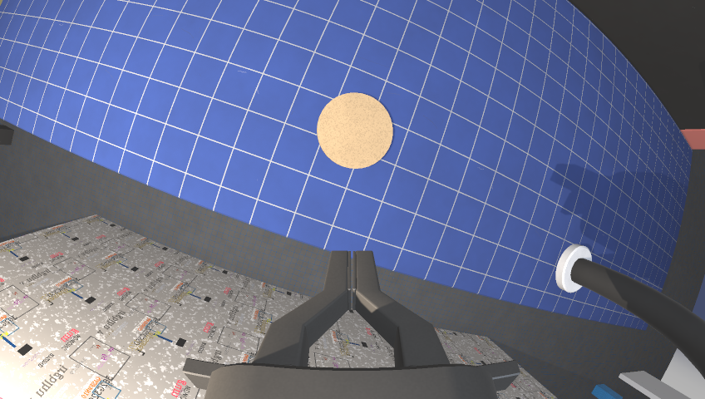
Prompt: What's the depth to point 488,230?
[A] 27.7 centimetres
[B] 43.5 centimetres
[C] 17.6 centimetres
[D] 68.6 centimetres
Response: [B] 43.5 centimetres

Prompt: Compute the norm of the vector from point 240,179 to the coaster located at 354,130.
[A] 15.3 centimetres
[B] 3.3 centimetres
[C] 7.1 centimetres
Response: [A] 15.3 centimetres

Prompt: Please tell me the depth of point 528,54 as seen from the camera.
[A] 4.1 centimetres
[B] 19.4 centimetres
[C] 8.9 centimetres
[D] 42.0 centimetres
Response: [D] 42.0 centimetres

